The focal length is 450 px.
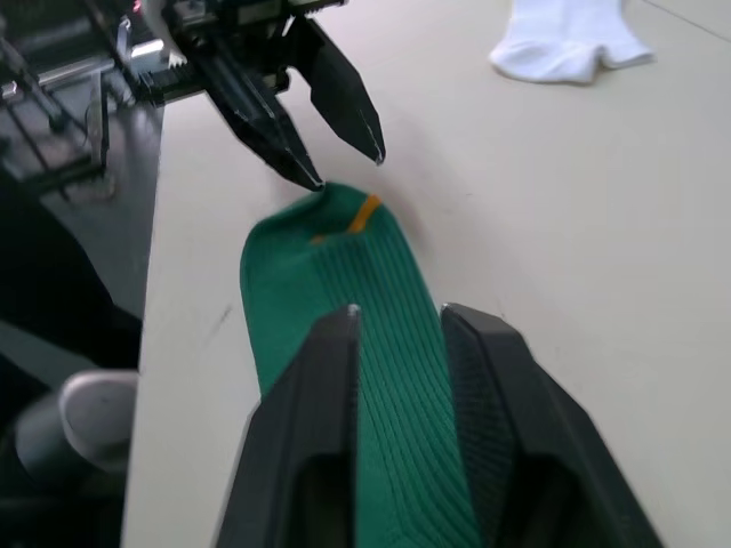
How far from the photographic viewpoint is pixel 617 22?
1.063 ft

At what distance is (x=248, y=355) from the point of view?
20.0 cm

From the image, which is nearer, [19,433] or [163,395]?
[163,395]

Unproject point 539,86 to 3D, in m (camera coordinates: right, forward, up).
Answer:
(0.115, 0.294, 0.123)

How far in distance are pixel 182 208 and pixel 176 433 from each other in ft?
0.484

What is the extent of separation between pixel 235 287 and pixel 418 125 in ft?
0.507

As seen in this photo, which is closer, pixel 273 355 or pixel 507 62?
pixel 273 355

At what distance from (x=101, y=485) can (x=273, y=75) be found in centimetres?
29.6

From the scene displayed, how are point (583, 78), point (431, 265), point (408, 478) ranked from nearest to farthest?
point (408, 478) < point (431, 265) < point (583, 78)

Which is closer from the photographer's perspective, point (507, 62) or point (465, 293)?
point (465, 293)

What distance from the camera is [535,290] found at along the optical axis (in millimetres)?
191

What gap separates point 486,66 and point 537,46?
4.4 cm

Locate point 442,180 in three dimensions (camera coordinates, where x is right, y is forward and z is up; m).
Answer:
(0.042, 0.247, 0.050)

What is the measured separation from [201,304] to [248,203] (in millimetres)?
72

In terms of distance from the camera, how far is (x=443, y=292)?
19.9 cm

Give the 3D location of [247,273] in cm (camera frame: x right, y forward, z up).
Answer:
(-5.7, 21.4, -0.1)

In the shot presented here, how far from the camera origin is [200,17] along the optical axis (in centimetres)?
18.6

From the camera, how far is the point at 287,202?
0.257 metres

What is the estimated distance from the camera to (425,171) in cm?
25.4

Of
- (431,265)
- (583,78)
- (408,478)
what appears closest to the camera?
(408,478)

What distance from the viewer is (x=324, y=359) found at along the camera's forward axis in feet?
0.236

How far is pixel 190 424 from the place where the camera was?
185 mm

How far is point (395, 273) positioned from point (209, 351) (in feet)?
0.304
